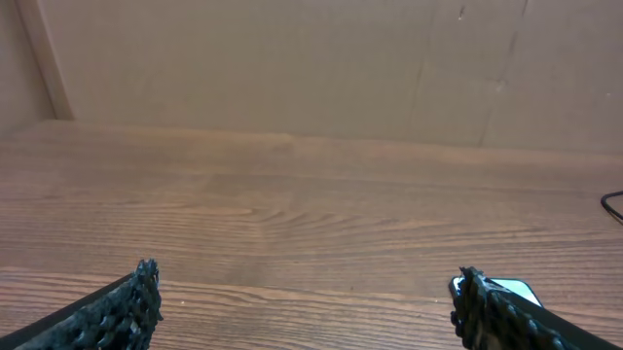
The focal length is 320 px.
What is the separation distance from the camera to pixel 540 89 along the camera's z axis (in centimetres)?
56.8

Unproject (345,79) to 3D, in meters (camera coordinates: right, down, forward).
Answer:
(0.059, -0.175, 0.574)

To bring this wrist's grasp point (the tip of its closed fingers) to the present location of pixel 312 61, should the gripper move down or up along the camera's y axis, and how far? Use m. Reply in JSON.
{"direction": "up", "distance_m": 0.236}

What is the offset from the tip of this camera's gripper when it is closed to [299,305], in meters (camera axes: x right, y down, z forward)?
(-0.011, 0.084, 0.190)

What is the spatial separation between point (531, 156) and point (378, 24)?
0.38 m

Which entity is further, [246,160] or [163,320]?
[246,160]

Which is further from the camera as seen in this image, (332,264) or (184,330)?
(332,264)

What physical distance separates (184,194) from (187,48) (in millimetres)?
289

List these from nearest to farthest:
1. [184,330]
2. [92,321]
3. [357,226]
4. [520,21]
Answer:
1. [92,321]
2. [184,330]
3. [357,226]
4. [520,21]

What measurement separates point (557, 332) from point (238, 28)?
1.916 ft

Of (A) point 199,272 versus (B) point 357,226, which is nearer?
(A) point 199,272

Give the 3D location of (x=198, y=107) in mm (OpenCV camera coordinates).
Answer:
(-221, -132, 610)

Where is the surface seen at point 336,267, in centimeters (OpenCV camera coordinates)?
(2.5, 9.6, 32.7)

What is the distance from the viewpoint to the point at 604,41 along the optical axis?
526 mm

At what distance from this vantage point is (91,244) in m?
0.34

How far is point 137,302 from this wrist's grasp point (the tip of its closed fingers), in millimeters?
47

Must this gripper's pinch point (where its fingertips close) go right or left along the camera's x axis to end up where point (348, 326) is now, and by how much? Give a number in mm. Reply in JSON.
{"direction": "right", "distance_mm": 32}

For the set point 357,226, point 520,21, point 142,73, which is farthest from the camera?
point 142,73

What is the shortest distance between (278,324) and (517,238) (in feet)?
0.99

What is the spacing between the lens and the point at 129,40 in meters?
0.56

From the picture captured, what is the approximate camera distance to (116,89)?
601 millimetres

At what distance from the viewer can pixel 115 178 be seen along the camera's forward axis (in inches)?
18.01

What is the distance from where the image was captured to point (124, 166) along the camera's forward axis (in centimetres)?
48.6

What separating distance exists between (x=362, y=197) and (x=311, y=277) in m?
0.16

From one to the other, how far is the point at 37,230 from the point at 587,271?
608mm

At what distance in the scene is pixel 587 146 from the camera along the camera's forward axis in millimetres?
613

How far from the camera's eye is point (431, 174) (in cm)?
50.8
